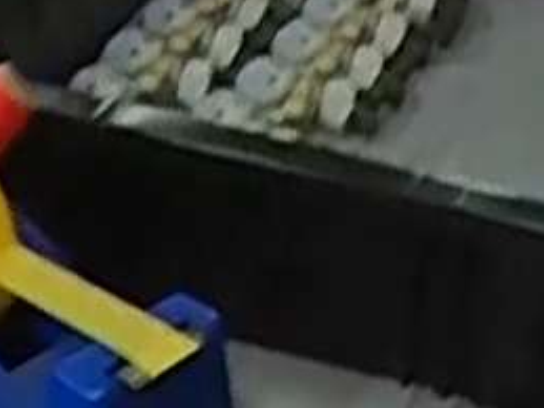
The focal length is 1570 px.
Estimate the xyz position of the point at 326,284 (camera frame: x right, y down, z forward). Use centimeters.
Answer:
(1.8, 2.7, 52.8)

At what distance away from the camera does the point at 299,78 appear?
2.312ft

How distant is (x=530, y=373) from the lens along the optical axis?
20.37 inches

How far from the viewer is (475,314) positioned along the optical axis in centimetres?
50.9

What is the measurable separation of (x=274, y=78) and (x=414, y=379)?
7.82 inches

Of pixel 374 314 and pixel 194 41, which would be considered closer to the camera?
pixel 374 314

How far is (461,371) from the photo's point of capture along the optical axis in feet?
1.744

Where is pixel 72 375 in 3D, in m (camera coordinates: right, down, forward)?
(-0.053, 0.045, 0.416)

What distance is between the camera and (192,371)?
1.413 ft

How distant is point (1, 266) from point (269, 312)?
0.403 ft

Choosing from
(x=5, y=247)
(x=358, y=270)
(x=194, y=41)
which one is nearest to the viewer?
(x=5, y=247)

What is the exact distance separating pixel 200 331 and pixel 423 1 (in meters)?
0.380

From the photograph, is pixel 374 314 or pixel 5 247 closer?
pixel 5 247

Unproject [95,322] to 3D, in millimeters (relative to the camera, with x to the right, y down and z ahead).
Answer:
(-48, 33, 431)

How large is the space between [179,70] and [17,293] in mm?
282

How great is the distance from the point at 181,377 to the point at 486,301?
12.1 cm

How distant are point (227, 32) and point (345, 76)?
6.3cm

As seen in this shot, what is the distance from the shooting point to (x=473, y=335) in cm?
51.6

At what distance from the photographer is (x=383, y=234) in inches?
19.75

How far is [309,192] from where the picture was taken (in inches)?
19.83

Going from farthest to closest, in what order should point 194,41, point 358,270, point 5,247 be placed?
1. point 194,41
2. point 358,270
3. point 5,247

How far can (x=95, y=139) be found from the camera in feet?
1.749
